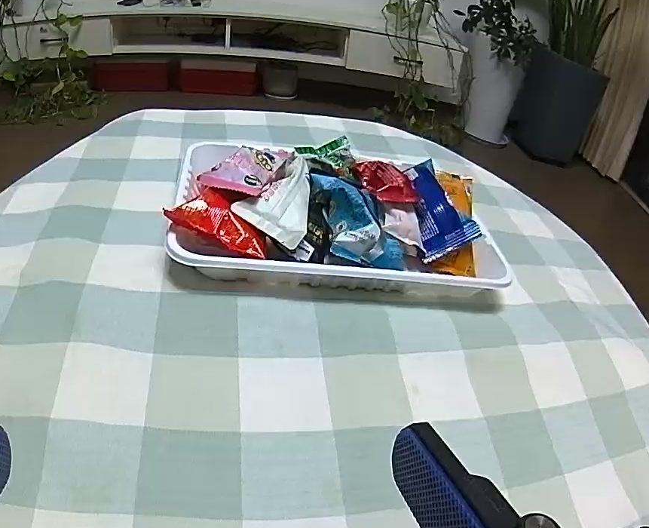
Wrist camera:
What's the straight distance from the spot at 399,511 over to the red packet seen at 218,225? Measure in millimeters. Leave out the unit.
=> 224
